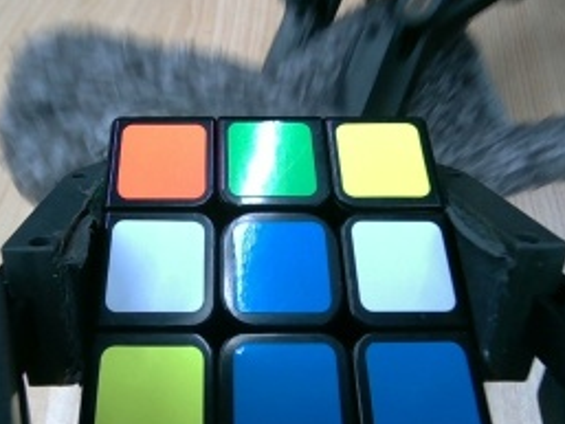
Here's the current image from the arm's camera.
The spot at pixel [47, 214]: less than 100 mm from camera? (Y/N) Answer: Y
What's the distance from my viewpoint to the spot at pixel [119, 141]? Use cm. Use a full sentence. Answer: The spot at pixel [119, 141] is at a depth of 8.3 cm.
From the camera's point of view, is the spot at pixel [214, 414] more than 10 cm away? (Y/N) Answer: N
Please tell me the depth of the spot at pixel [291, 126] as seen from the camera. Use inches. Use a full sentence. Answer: The distance from the camera to the spot at pixel [291, 126] is 3.5 in.
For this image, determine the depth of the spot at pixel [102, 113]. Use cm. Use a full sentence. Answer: Relative to the camera, the spot at pixel [102, 113] sits at a depth of 11.4 cm.
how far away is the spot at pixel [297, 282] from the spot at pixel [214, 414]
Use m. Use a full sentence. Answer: The spot at pixel [214, 414] and the spot at pixel [297, 282] are 0.023 m apart.
